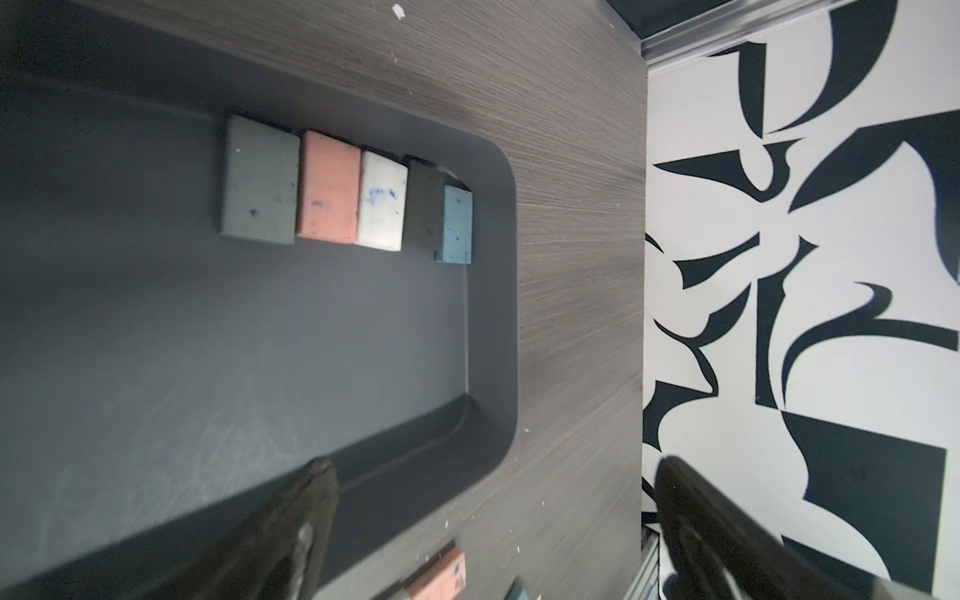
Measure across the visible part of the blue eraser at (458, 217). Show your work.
Actual size ≈ 4.4 cm
Edges: (452, 263), (462, 189)
Size in pixels = √((462 − 452)² + (263 − 189)²) = 75 px
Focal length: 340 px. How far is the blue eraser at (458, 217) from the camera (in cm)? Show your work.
Distance = focal length × actual size / size in pixels = 340 × 4.4 / 75 = 19.9 cm
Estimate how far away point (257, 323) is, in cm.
14.5
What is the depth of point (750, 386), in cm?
48.0
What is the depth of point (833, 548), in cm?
43.4
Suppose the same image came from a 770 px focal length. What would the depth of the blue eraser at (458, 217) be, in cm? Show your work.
Distance = focal length × actual size / size in pixels = 770 × 4.4 / 75 = 45.2 cm
